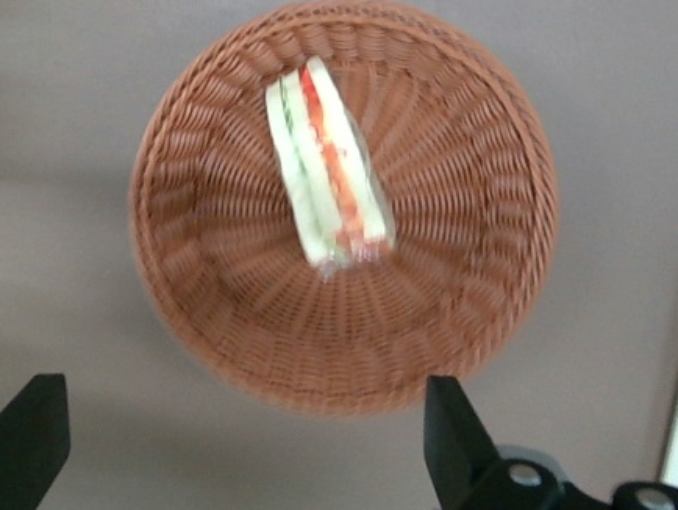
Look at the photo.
Am I right that the sandwich is wider than 9.2 cm?
Answer: no
From the sandwich at pixel (328,169), how far is the basket at pixel (214,276)? Reply in plain English.
Answer: A straight line from the sandwich to the basket would be 15.1 cm long.
which is deeper the sandwich or the basket
Reply in plain English.
Answer: Comparing the basket and the sandwich, the more distant object is the basket.
